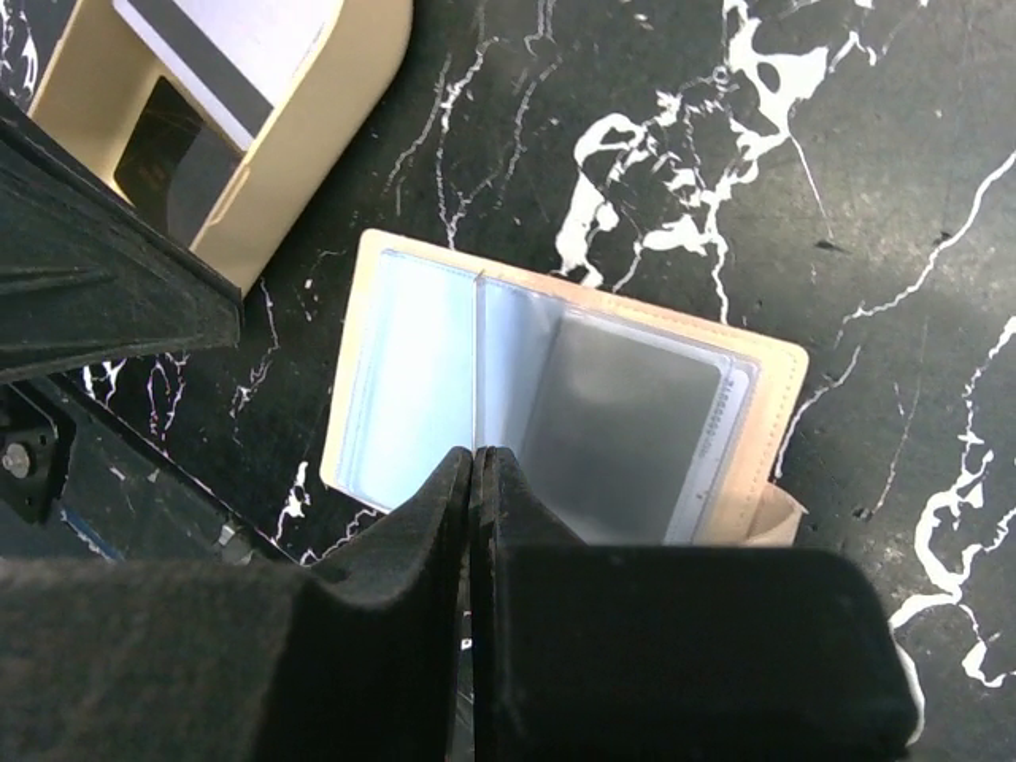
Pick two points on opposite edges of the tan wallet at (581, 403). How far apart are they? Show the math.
Actual size ≈ 15.9 cm
Edges: (339, 363), (782, 437)
Size in pixels = sqrt((782 - 339)^2 + (437 - 363)^2) = 449 px
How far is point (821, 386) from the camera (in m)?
0.18
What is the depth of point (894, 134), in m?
0.17
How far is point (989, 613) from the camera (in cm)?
17.0
